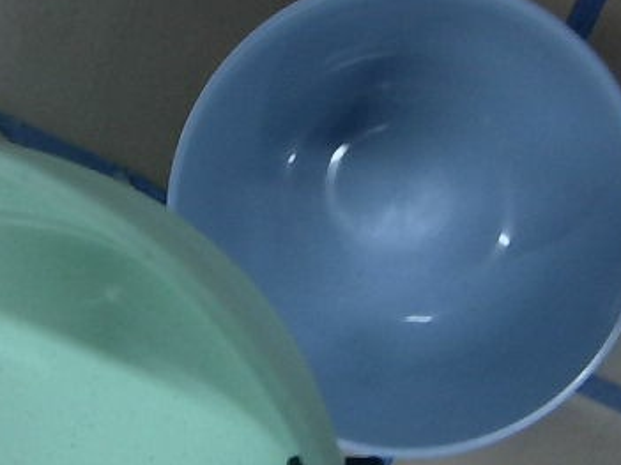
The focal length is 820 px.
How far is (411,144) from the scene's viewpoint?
29.3 cm

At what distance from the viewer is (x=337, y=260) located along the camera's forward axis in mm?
302

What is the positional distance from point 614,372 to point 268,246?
0.451ft

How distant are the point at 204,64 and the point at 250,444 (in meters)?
0.168

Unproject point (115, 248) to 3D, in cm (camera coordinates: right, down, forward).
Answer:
(-4.1, 0.3, 17.2)

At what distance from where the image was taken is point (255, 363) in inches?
6.22

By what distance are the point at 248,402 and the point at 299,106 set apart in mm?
140

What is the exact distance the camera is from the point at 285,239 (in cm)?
29.9

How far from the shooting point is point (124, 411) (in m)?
0.181

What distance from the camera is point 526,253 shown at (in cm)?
29.1

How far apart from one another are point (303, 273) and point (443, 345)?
0.056 metres

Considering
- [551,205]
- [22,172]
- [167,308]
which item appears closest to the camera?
[22,172]

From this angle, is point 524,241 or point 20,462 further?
point 524,241

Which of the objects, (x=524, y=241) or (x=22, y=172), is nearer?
(x=22, y=172)

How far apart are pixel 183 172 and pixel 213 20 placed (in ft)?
0.235

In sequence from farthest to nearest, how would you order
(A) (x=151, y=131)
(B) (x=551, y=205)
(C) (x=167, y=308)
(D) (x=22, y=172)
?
(A) (x=151, y=131), (B) (x=551, y=205), (C) (x=167, y=308), (D) (x=22, y=172)

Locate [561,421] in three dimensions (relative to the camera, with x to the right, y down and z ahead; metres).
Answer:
(0.095, 0.072, 0.317)

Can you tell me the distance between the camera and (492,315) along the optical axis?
29.1 centimetres

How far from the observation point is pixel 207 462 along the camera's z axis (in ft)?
0.592

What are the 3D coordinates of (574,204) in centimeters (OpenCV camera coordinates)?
(8.9, -1.0, 28.2)

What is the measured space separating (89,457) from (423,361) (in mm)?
145

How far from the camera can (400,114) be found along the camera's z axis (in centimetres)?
29.2

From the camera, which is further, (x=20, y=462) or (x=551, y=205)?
(x=551, y=205)
